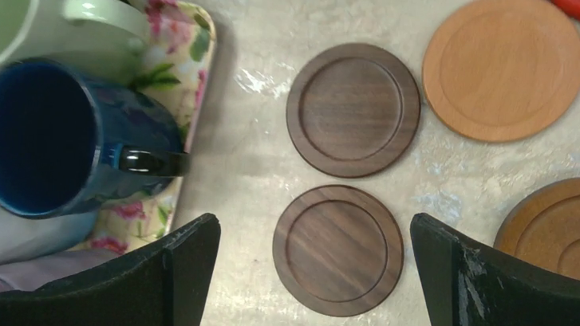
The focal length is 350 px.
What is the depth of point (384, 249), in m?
0.23
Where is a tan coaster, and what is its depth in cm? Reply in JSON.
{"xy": [503, 63], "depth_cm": 20.8}
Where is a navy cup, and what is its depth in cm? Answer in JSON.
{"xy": [78, 146], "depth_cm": 23.4}
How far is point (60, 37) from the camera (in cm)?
20.1
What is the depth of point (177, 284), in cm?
10.6
